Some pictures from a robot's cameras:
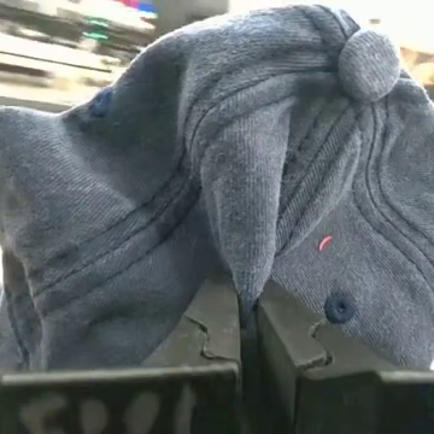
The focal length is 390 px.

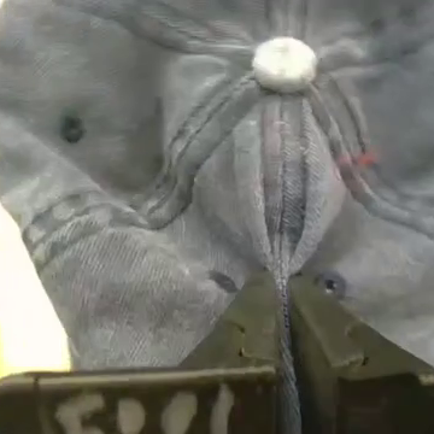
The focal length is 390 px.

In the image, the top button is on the right.
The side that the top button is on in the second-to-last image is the right.
